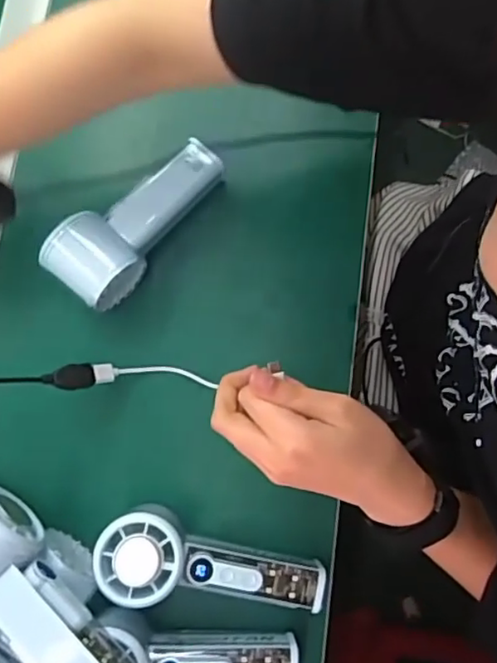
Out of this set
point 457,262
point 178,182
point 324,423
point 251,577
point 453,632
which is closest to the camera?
point 324,423

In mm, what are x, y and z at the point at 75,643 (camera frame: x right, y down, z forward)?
(-101, 183, 362)

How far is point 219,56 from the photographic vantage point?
0.342 meters

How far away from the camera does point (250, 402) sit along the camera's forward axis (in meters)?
0.354

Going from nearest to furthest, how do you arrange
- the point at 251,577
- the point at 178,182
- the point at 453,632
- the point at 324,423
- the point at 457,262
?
the point at 324,423, the point at 251,577, the point at 178,182, the point at 457,262, the point at 453,632

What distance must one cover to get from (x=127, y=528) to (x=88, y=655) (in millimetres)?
73

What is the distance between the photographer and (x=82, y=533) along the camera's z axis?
1.472ft

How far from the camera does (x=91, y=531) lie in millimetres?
450

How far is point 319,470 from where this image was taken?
34.3 centimetres

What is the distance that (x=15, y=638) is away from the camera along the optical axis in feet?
1.208

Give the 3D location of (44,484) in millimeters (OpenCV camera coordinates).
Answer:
(-152, 114, 457)

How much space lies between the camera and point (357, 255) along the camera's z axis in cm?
48.7

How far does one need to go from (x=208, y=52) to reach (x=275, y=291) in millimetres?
201

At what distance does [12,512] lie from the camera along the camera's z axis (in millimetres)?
390

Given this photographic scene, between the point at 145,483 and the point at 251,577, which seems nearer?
the point at 251,577

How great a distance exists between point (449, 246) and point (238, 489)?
29.7cm

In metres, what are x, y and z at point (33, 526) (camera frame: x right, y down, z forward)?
(-0.139, 0.126, 0.397)

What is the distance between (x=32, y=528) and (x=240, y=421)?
156 mm

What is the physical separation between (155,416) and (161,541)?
0.361 ft

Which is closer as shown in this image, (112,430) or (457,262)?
(112,430)

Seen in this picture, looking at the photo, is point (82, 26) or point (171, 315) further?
point (171, 315)

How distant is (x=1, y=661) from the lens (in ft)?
1.315

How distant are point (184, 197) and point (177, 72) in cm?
12.1
